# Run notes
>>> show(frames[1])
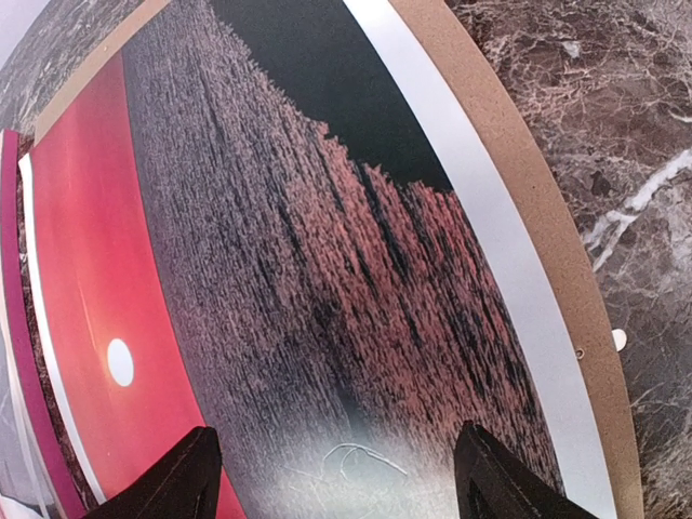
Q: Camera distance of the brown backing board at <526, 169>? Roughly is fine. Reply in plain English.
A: Estimated at 11 cm.
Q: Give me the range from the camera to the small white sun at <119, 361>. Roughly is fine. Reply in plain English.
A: Looks like 18 cm.
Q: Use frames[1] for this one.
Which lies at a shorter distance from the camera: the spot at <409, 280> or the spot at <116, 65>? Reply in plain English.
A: Closer: the spot at <409, 280>
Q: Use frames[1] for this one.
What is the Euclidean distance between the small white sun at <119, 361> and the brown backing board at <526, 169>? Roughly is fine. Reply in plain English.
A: About 21 cm, straight-line.
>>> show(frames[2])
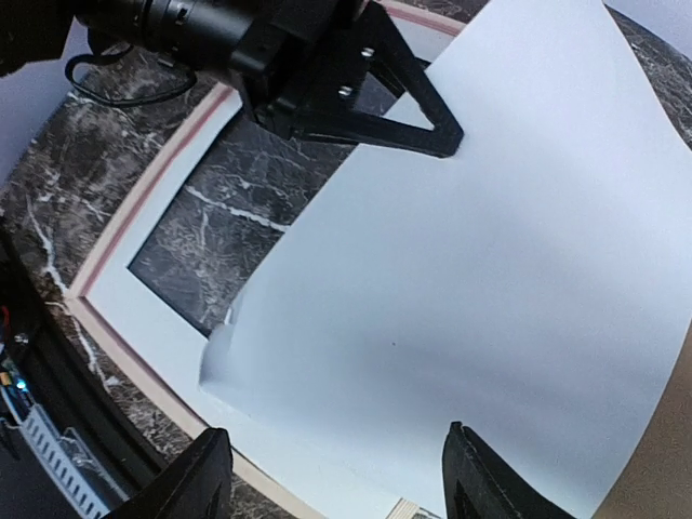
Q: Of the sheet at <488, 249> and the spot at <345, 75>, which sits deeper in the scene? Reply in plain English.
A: The sheet at <488, 249> is the more distant one.
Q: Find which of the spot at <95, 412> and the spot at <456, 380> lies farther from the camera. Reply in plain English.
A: The spot at <95, 412>, I'd say.
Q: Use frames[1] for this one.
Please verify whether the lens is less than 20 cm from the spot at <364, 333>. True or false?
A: True.
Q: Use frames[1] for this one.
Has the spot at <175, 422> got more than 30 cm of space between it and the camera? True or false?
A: False.
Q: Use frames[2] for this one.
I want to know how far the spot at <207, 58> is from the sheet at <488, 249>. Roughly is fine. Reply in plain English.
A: 15 cm
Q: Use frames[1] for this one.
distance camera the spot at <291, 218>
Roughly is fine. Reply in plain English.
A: About 14 cm.
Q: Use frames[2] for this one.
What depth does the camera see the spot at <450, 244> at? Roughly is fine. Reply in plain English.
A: It's 16 cm away.
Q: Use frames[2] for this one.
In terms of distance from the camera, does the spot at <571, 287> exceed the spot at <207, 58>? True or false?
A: True.
